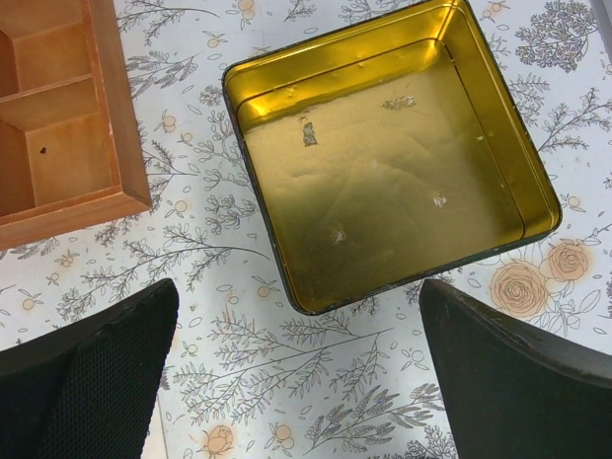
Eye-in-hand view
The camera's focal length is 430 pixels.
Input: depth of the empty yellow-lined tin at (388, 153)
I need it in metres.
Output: 0.314 m.
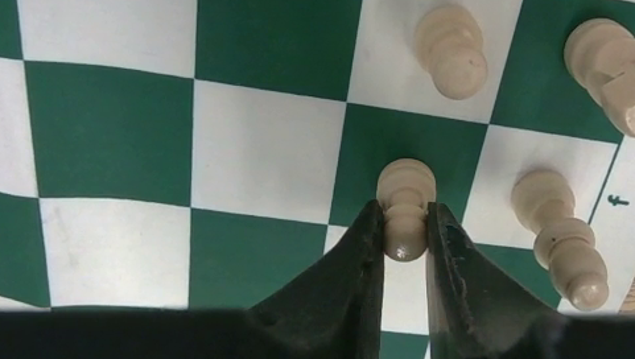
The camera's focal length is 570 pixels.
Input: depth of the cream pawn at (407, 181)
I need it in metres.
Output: 0.142 m.
